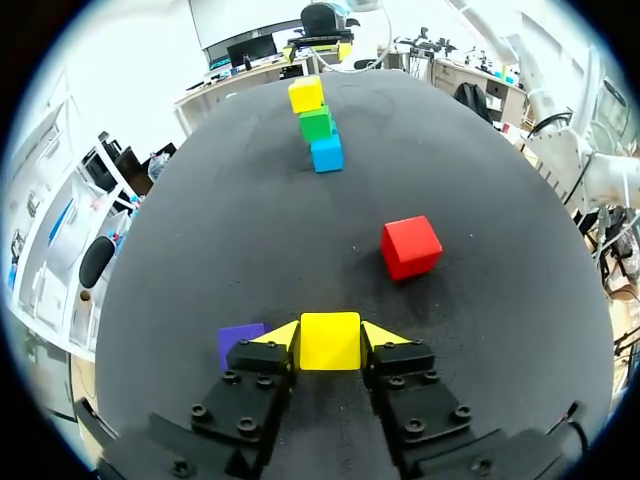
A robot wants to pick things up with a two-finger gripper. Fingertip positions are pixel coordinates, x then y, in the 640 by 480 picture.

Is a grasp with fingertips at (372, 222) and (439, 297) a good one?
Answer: Yes

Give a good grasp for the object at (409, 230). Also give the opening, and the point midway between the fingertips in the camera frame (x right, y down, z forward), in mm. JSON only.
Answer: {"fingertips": [[360, 265], [449, 247]], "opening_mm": 71, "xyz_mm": [56, 9, 143]}

